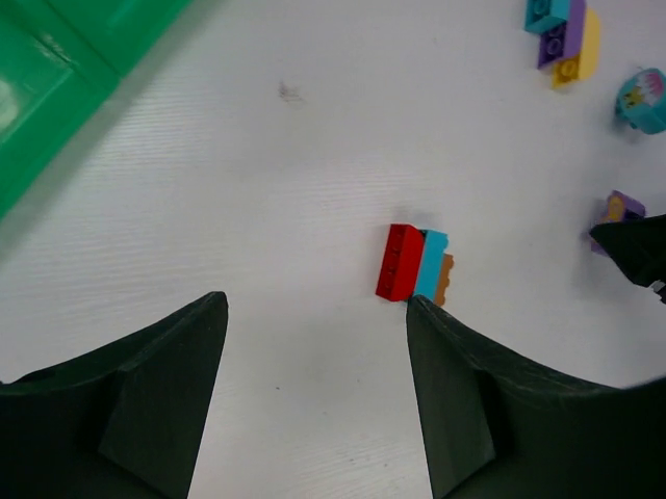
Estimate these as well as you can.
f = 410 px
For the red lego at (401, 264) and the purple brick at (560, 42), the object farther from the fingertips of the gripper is the purple brick.
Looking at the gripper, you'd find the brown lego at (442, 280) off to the right in this shot.
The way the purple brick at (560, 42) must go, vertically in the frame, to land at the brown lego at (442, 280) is down.
